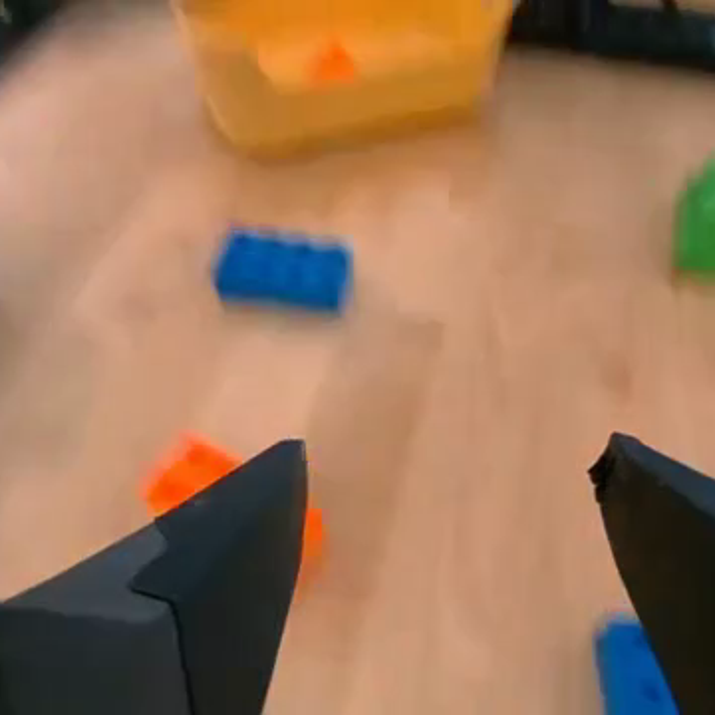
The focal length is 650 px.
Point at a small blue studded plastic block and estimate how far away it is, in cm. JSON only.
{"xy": [286, 269], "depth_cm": 31.4}
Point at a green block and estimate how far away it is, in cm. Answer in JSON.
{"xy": [714, 207], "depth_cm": 32.6}
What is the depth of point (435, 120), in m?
0.423
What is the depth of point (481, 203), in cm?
37.8
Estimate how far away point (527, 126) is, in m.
0.428
